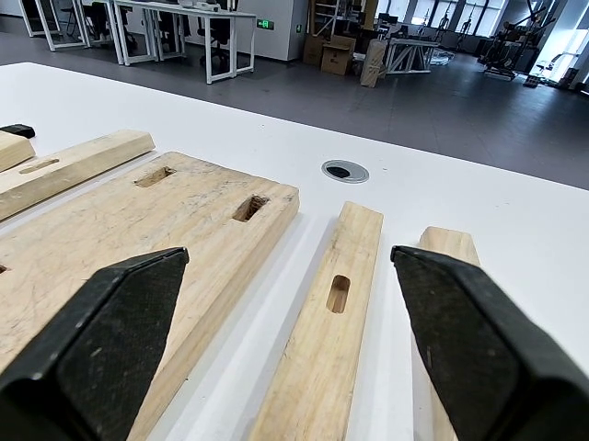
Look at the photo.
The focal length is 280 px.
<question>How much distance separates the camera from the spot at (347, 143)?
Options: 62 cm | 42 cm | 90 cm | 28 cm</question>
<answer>42 cm</answer>
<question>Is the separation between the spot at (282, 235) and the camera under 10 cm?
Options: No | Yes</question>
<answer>No</answer>
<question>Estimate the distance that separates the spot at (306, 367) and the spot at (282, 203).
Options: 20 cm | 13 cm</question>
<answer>13 cm</answer>
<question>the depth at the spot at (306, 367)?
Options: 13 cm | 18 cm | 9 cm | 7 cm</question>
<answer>13 cm</answer>
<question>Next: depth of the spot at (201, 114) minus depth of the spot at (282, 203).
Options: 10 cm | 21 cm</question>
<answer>21 cm</answer>
